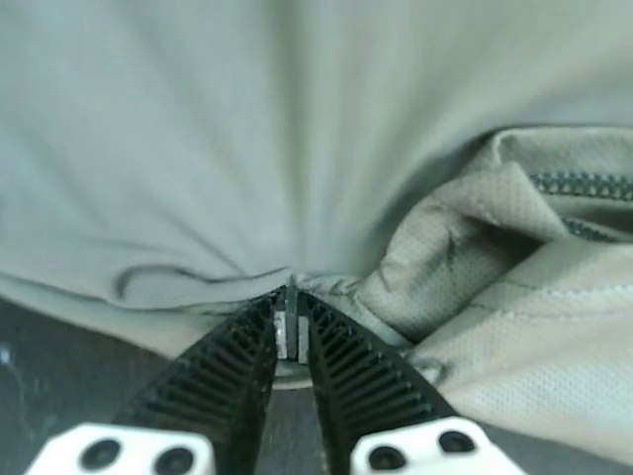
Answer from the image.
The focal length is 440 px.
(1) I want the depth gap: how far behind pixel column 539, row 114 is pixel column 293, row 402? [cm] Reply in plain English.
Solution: Along the optical axis, pixel column 293, row 402 is offset behind pixel column 539, row 114 by 2.8 centimeters.
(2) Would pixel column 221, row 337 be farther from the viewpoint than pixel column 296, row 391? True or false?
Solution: false
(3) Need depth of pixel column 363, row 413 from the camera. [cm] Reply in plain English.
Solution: In this image, the depth of pixel column 363, row 413 is roughly 8.8 centimeters.
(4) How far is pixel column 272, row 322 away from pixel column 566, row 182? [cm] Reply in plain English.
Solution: The estimated distance from pixel column 566, row 182 to pixel column 272, row 322 is 8.2 centimeters.
